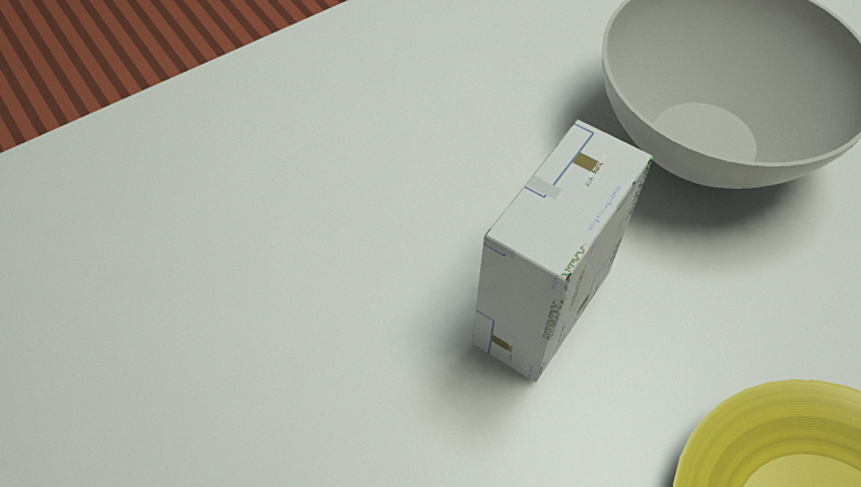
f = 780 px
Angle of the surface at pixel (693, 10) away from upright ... 26 degrees
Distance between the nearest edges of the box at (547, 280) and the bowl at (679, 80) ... 4.9 cm
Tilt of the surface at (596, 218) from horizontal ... 0 degrees
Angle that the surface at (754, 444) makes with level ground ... 26 degrees
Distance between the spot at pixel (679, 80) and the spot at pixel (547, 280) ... 27.3 cm
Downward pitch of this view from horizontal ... 56 degrees
